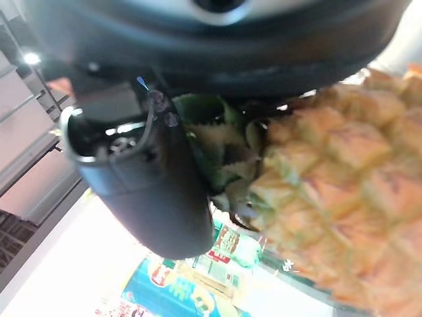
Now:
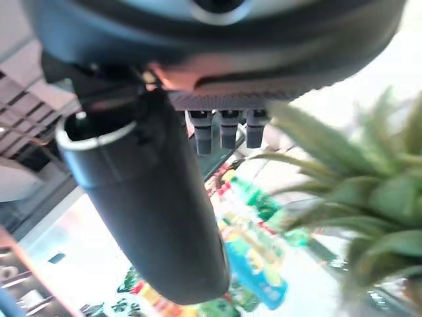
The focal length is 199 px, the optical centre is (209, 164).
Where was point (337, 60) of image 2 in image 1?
on the gripper
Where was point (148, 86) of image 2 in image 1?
moved
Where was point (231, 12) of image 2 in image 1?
on the gripper
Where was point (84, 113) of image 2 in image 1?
on the gripper
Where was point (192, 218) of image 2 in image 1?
on the gripper
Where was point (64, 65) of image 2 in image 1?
on the gripper
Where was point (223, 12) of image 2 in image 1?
on the gripper
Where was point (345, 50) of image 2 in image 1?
on the gripper
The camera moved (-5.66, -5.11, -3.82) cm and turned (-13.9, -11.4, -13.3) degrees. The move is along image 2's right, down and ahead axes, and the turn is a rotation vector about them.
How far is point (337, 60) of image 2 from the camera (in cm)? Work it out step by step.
In image 1: it moves with the camera, so can't triangulate
Depth by eye ≈ 5.2 cm
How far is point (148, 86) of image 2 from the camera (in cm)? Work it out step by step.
In image 1: it moved, so can't triangulate
Depth by eye ≈ 5.7 cm
